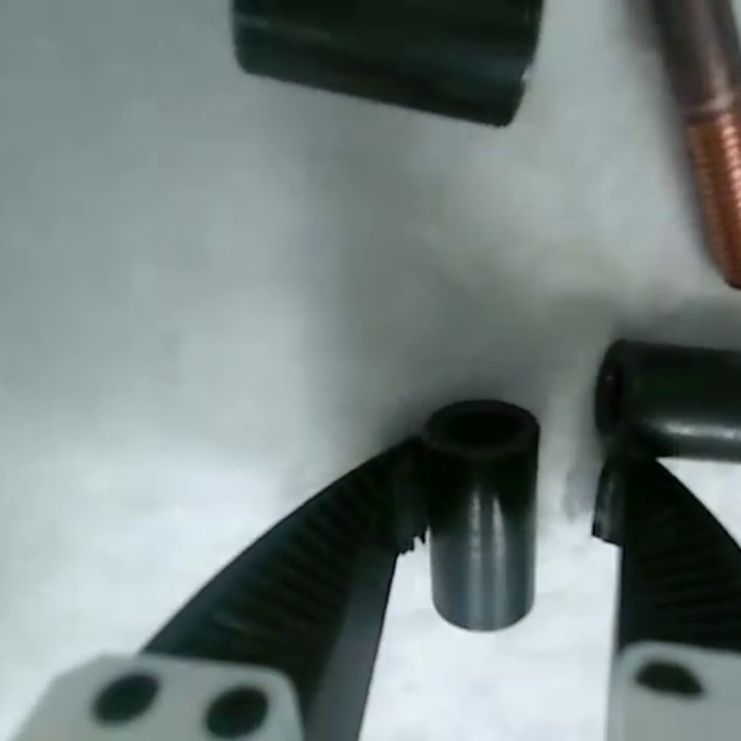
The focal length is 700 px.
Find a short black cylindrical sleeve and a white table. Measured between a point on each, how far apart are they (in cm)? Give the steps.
Short black cylindrical sleeve: at (483, 517), depth: about 10.3 cm
White table: at (147, 309), depth: about 9.7 cm
Gap across the image: about 5.5 cm
Depth gap = 10.3 - 9.7 = 0.6 cm
Total distance = sqrt(gap across the image^2 + depth gap^2) = sqrt(5.5^2 + 0.6^2) = 5.5 cm
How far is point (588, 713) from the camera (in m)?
0.137
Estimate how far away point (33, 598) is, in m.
0.111
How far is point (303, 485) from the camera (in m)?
0.110
